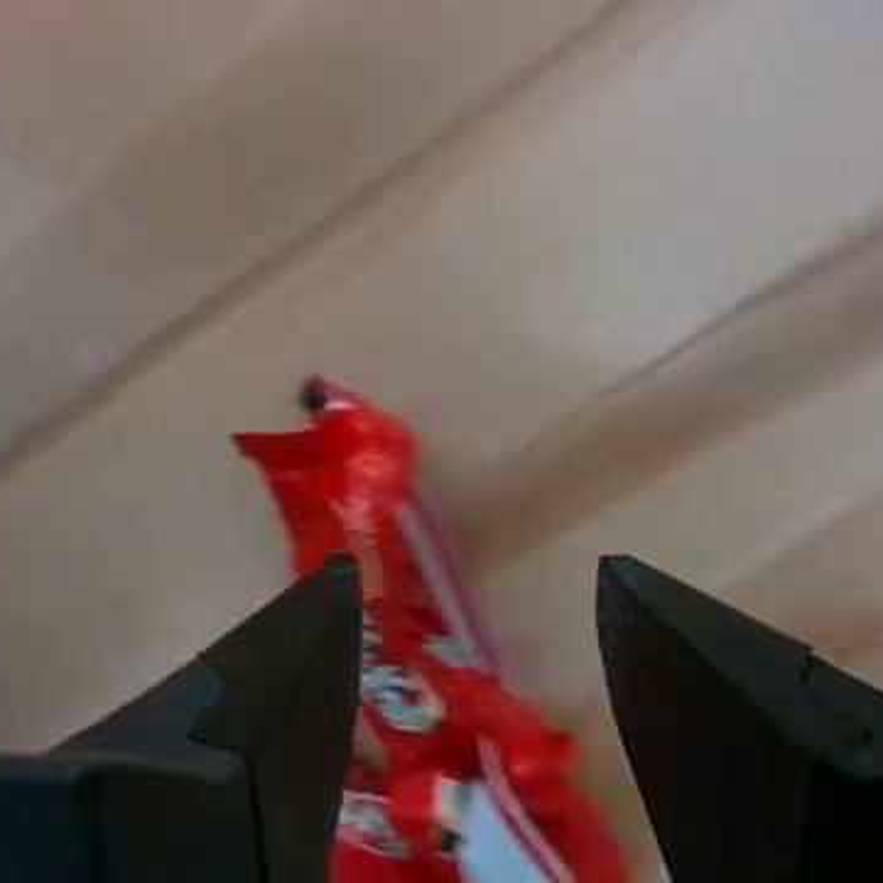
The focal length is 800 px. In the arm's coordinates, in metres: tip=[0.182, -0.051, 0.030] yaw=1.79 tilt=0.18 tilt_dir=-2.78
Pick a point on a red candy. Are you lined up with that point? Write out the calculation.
Red candy: at (401, 651)
Going straight down, the gripper lands at: (469, 513)
Offset right in the picture ≈ -0.013 m
Offset up in the picture ≈ -0.020 m
Picture right, in the arm's axes = (cos(yaw), sin(yaw)) = (cos(1.79), sin(1.79)) = (-0.217, 0.976)
Picture up, in the arm's axes = (-sin(yaw), cos(yaw)) = (-0.976, -0.217)
Move = offset right · picture right + offset up · picture up = -0.013 · (-0.217, 0.976) + (-0.020) · (-0.976, -0.217) = (0.022, -0.008) m
Goal = tip + move = (0.182, -0.051) + (0.022, -0.008) = (0.204, -0.059) m
Distance to move = √(0.022² + (-0.008)²) = 0.023 m
Lined up (within 0.02 m)? 0.023 ≥ 0.02, so no
